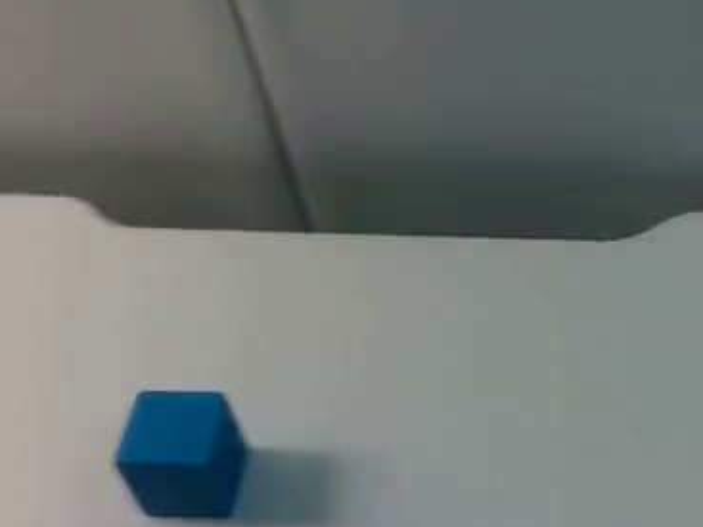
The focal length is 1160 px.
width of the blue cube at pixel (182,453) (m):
0.070
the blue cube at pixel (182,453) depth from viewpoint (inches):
23.1
